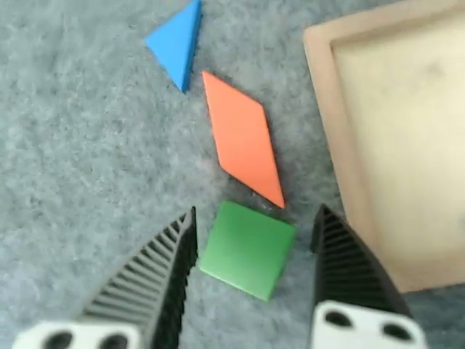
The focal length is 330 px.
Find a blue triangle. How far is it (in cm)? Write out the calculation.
Pixel: (176, 41)
Opposite edges: (146, 37), (194, 46)
Span in the image = √((194 - 146)² + (46 - 37)²) = 49 px
True span ≈ 2.5 cm
Depth = focal length × true span / span in the image = 330 × 2.5 / 49 = 16.8 cm
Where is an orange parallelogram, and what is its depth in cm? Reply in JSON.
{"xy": [243, 137], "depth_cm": 15.1}
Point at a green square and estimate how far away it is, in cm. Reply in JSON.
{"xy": [247, 248], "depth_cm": 14.6}
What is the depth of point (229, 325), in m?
0.15
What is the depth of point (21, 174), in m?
0.18
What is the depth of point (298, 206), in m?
0.15
